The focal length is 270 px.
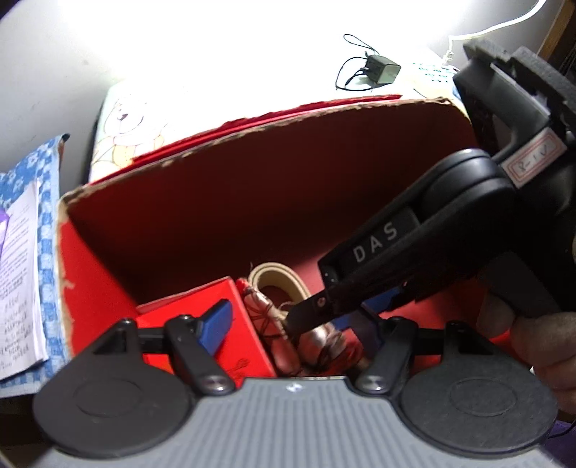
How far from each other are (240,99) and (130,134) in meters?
0.167

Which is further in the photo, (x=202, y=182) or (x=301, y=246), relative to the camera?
(x=301, y=246)

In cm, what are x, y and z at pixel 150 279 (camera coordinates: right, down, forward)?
(-12.4, 3.4, 20.2)

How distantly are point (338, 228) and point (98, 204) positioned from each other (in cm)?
20.7

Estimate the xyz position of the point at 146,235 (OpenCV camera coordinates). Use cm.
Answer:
(-10.1, -0.2, 16.0)

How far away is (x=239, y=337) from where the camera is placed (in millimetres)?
164

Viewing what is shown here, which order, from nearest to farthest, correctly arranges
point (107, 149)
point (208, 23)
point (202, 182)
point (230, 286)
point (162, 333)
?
point (162, 333)
point (202, 182)
point (230, 286)
point (107, 149)
point (208, 23)

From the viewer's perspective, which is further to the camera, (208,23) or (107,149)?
(208,23)

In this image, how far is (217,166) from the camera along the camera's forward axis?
145 mm

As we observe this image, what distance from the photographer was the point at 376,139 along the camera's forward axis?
193 mm

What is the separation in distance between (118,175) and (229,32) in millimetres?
462

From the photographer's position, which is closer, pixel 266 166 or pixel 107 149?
pixel 266 166

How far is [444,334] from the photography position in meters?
0.083

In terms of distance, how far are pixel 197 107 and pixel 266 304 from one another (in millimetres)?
305

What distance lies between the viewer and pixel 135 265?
17.8cm

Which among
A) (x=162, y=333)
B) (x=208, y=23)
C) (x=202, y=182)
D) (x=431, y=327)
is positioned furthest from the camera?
(x=208, y=23)

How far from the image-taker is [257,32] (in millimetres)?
416

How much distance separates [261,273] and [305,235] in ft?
0.228

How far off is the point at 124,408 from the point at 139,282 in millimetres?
167

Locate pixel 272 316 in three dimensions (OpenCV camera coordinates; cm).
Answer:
(-1.6, 5.1, 17.2)

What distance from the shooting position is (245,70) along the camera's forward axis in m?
0.381

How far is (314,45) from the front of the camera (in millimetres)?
449

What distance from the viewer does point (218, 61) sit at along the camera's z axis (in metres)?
0.394
